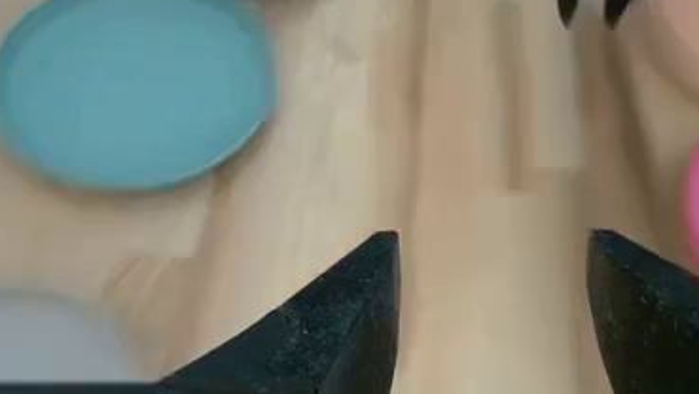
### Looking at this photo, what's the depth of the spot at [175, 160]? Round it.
0.43 m.

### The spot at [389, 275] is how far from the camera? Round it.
0.09 m.

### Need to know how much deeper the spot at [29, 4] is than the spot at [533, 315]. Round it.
0.08 m.

